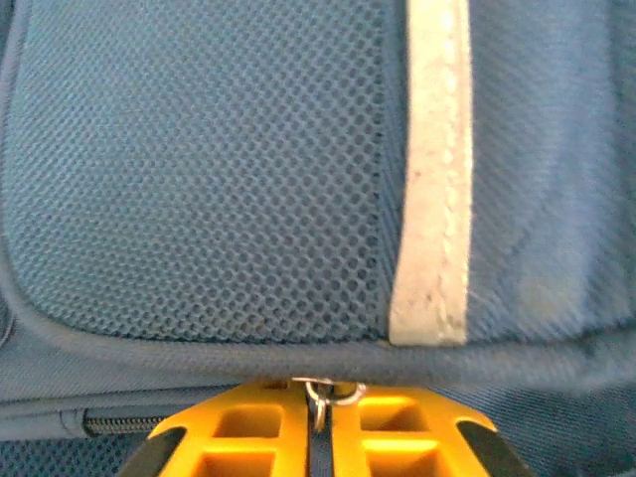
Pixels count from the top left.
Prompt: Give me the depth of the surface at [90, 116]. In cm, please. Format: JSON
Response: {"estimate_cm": 9.5}

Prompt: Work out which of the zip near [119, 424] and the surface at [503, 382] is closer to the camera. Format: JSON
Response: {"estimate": "surface at [503, 382]"}

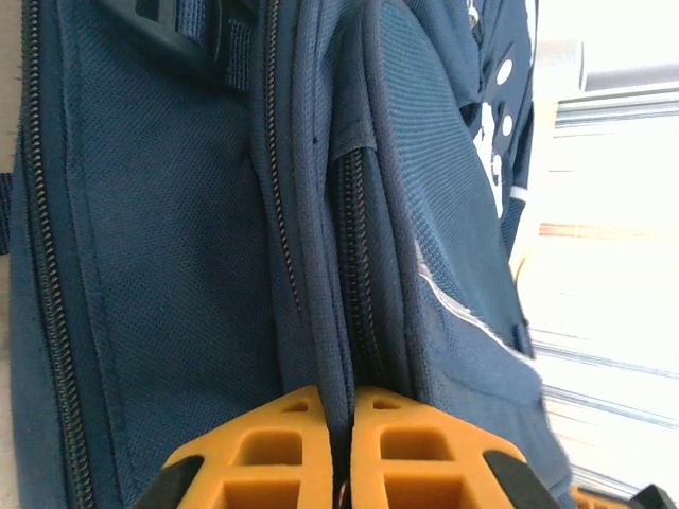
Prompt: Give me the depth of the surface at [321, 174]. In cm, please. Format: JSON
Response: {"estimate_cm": 8.0}

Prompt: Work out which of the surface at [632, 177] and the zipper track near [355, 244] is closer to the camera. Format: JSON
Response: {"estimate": "zipper track near [355, 244]"}

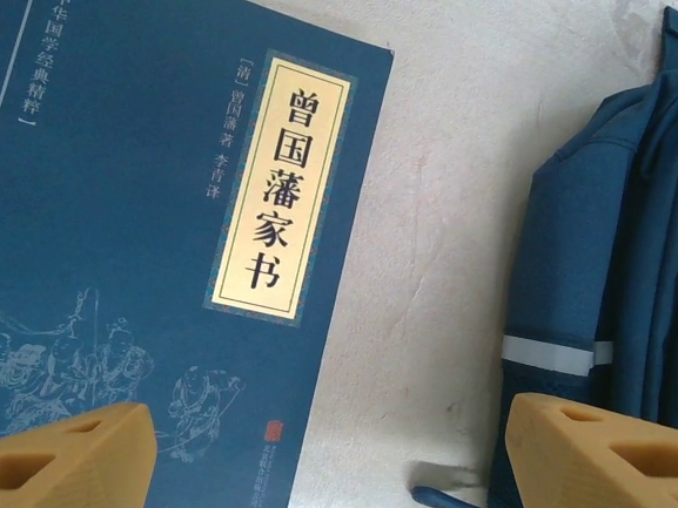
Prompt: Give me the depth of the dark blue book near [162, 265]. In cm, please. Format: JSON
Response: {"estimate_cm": 15.3}

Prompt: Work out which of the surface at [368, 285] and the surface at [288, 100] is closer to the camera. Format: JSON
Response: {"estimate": "surface at [288, 100]"}

